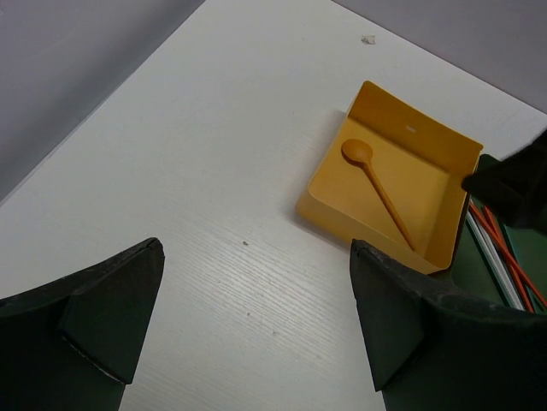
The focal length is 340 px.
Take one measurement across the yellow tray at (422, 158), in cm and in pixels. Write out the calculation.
Physical span ≈ 18.8 cm
Edges: (331, 146), (459, 218)
Apparent span = √((459 - 331)² + (218 - 146)²) = 147 px
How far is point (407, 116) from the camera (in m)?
0.457
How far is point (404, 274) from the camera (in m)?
0.099
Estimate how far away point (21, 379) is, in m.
0.066
